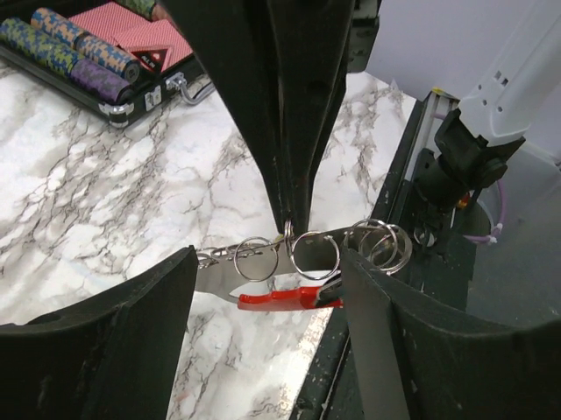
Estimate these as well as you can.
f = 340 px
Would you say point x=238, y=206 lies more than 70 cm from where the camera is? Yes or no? no
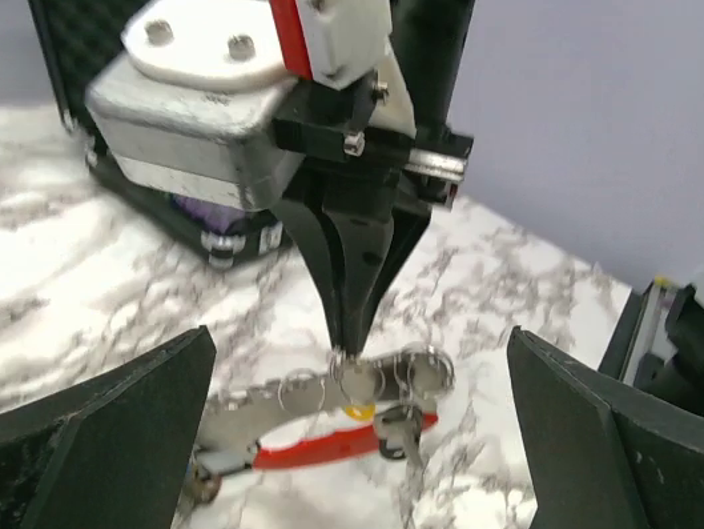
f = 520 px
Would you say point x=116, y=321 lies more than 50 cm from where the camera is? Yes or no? no
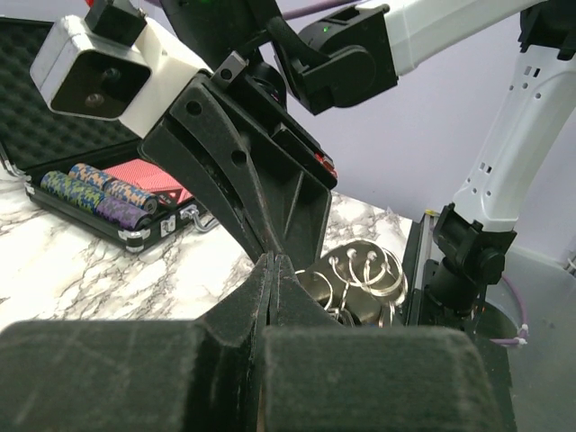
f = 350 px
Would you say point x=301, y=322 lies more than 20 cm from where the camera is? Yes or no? no
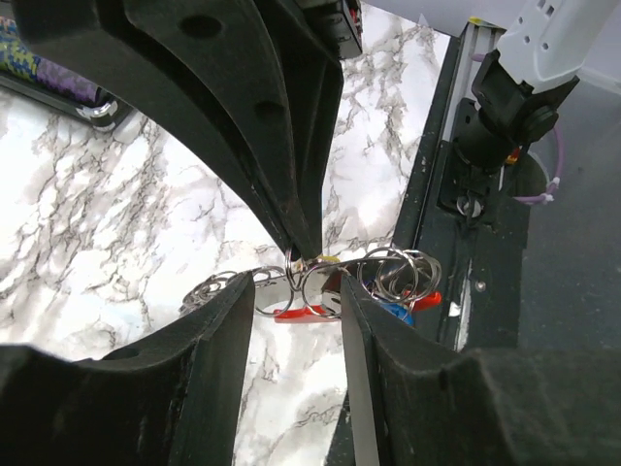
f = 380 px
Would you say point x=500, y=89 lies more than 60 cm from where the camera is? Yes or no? no
